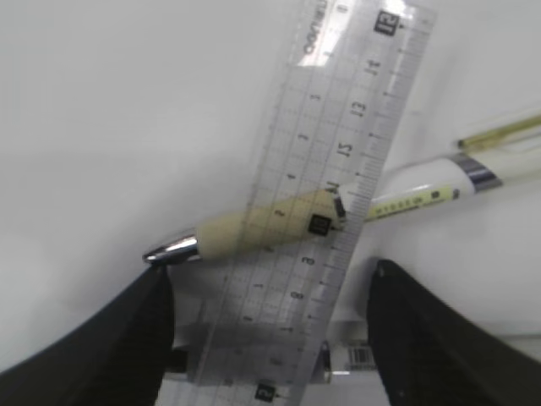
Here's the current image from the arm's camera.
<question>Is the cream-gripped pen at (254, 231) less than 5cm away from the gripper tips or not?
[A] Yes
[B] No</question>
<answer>[A]</answer>
